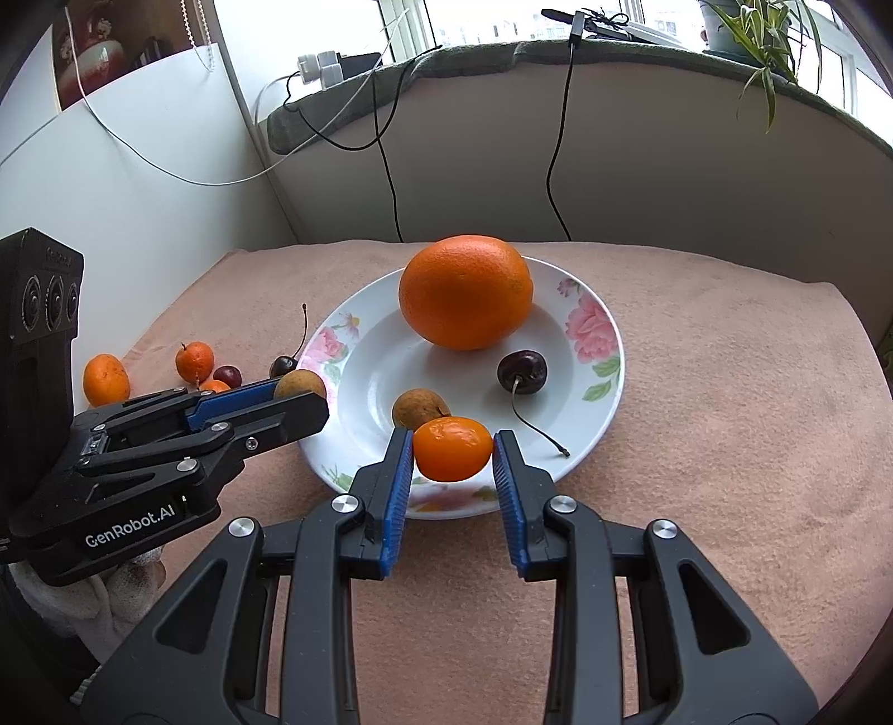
**Suppose a lens blur is added that grows stronger with distance from the camera. Which of the small glossy orange fruit at pixel 451,446 or the big orange at pixel 466,290 would be less blurred?**
the small glossy orange fruit

**Which is less likely to get stuck when fed through a small hole, the big orange at pixel 466,290 or the dark cherry at pixel 525,363?**
the dark cherry

